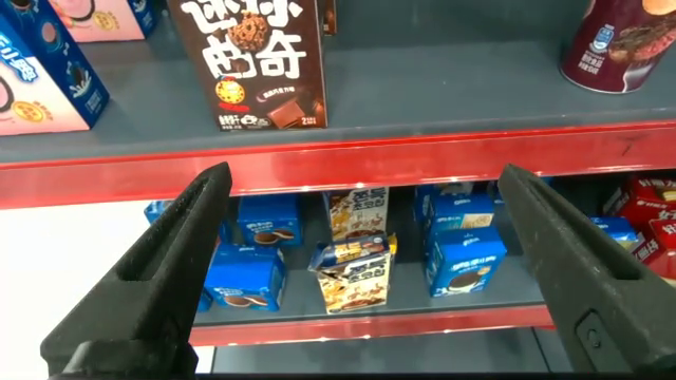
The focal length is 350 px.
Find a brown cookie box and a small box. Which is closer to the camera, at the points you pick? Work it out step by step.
Brown cookie box: at (251, 40), depth: about 19.4 cm
Small box: at (468, 252), depth: about 49.6 cm
Depths: 19.4 < 49.6
Closer to the camera: brown cookie box
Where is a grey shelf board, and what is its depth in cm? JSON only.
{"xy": [442, 68], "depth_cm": 31.5}
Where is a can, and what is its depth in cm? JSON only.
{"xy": [625, 36], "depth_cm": 26.1}
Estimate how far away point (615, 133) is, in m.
0.221
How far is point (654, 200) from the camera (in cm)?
56.0
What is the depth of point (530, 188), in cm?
11.0
